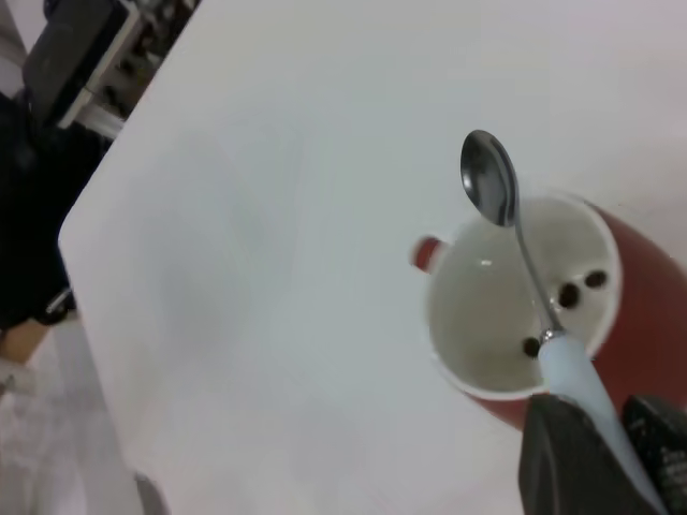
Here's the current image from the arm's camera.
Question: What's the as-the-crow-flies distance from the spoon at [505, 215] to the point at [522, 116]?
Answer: 18.8 centimetres.

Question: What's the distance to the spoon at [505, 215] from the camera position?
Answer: 19.1 centimetres.

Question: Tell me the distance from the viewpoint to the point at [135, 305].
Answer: 59.8 centimetres.

